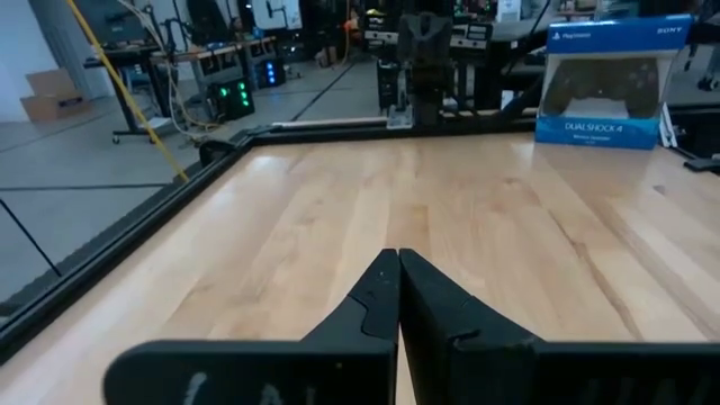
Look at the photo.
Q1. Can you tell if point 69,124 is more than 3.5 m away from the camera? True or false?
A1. True

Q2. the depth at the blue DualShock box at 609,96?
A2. It's 0.57 m away.

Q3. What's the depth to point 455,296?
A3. Estimated at 0.07 m.

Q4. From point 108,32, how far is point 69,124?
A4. The distance is about 2.08 m.

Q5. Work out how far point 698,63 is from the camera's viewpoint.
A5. I'd estimate 4.35 m.

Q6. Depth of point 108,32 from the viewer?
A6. It's about 3.89 m away.

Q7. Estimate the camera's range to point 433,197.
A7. Around 0.49 m.

